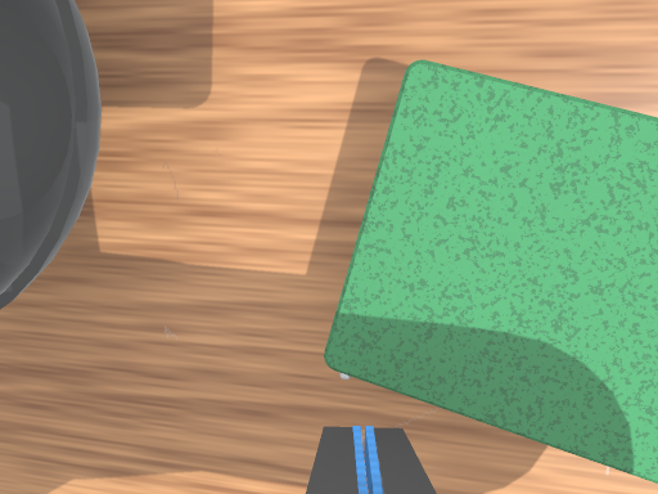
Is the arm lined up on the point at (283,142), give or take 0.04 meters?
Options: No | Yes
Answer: No
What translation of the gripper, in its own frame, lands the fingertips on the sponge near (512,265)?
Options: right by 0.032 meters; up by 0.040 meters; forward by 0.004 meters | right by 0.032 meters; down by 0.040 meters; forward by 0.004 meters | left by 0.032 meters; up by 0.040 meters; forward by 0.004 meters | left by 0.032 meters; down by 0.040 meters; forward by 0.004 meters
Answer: right by 0.032 meters; up by 0.040 meters; forward by 0.004 meters
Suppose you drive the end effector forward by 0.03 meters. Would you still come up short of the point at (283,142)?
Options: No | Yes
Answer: Yes
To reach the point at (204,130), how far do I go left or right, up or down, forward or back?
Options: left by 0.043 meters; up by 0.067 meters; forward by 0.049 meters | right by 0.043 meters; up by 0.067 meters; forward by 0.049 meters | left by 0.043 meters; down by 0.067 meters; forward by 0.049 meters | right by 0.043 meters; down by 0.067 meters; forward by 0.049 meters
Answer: left by 0.043 meters; up by 0.067 meters; forward by 0.049 meters
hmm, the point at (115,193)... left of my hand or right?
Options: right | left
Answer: left
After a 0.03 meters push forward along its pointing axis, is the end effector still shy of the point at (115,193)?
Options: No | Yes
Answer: Yes
